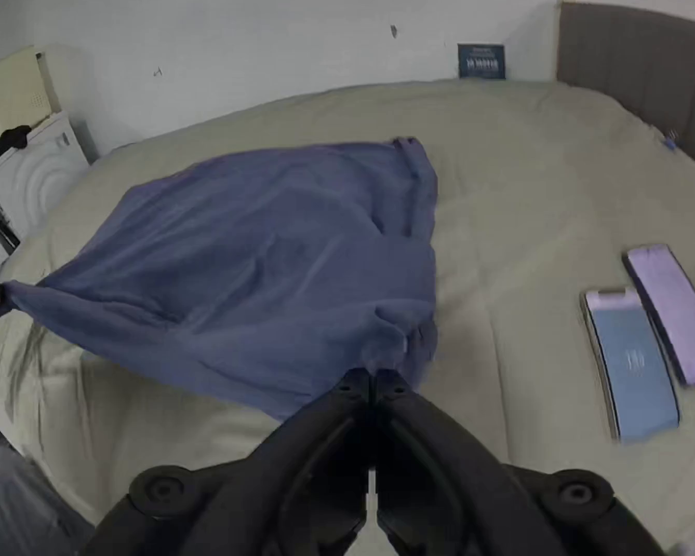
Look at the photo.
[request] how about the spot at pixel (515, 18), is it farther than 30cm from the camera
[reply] yes
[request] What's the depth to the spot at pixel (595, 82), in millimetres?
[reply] 479mm.
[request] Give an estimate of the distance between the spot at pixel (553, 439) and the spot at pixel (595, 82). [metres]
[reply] Looks like 0.890m.
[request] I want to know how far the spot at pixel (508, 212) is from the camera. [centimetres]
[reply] Roughly 29.6cm from the viewpoint.
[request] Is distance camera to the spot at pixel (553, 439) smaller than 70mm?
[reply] no
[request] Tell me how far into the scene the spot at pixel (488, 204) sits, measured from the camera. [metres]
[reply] That's 0.311m.
